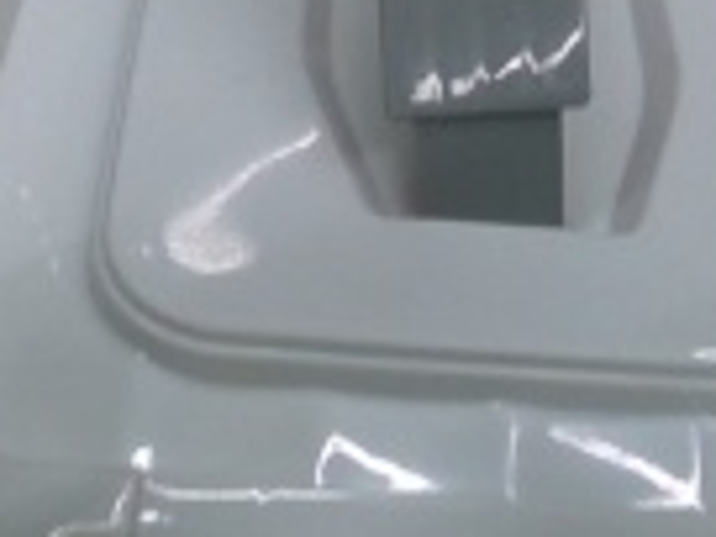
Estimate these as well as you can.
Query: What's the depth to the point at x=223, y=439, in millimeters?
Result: 144mm.
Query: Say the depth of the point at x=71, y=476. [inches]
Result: 5.3in.
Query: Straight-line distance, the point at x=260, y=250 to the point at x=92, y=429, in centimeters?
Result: 3.4cm.
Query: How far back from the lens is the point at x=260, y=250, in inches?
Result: 6.2in.
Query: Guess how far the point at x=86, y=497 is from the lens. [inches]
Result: 5.4in.
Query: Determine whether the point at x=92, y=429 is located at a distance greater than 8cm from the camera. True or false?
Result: True.
